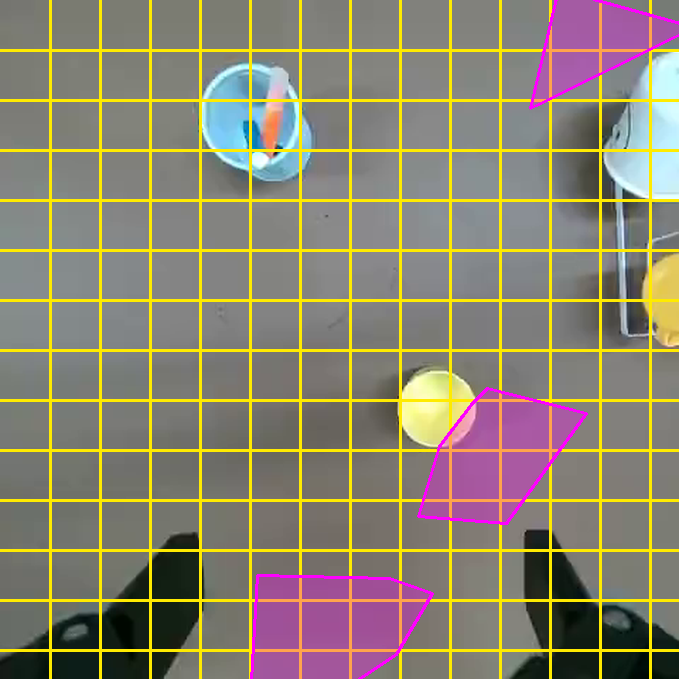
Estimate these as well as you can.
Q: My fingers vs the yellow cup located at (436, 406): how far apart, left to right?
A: Right 5 cm
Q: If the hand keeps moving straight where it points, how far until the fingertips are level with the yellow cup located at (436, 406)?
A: 38 cm
